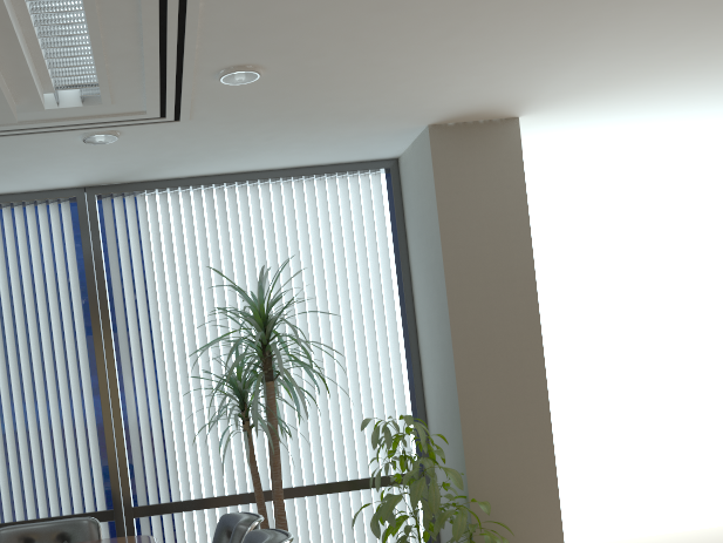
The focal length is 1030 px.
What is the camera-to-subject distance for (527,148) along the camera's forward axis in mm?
7955

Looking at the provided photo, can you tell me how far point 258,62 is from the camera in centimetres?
522

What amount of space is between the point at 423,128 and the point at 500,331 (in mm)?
1399

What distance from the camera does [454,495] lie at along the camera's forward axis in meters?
6.93

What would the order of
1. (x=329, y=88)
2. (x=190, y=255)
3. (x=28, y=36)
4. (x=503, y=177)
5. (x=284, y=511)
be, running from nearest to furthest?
(x=28, y=36)
(x=329, y=88)
(x=284, y=511)
(x=503, y=177)
(x=190, y=255)

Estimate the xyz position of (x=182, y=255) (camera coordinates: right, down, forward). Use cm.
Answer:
(-128, -12, 741)

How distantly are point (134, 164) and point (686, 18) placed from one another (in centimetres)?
339

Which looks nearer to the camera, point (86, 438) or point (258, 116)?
point (258, 116)

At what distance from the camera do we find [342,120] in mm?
6472

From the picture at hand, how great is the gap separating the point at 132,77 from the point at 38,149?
129cm

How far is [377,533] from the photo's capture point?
6.21 m

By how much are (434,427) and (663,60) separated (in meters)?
2.76

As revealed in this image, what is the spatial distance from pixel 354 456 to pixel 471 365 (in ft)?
4.17

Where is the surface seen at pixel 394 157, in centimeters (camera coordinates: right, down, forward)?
(23, -80, 766)

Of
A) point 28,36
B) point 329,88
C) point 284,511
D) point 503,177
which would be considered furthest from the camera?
point 503,177

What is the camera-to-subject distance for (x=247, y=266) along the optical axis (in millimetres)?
7510

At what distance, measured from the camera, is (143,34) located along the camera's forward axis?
15.1 ft

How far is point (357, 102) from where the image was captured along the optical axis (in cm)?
615

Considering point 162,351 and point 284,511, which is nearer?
point 284,511

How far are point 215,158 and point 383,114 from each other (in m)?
1.22

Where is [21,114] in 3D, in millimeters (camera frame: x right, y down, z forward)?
(-1780, -820, 5472)

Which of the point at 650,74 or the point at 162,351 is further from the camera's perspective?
the point at 162,351

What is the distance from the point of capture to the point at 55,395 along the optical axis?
7.09 meters
